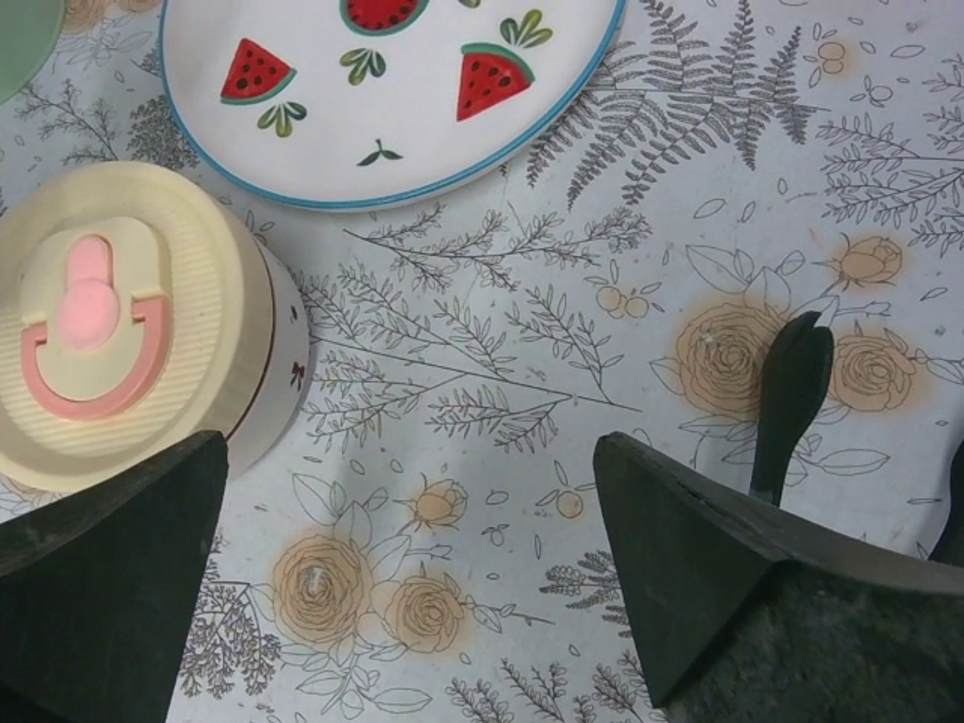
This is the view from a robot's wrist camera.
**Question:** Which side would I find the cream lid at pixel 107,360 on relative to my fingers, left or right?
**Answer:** left

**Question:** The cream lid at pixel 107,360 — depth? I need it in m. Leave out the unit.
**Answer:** 0.210

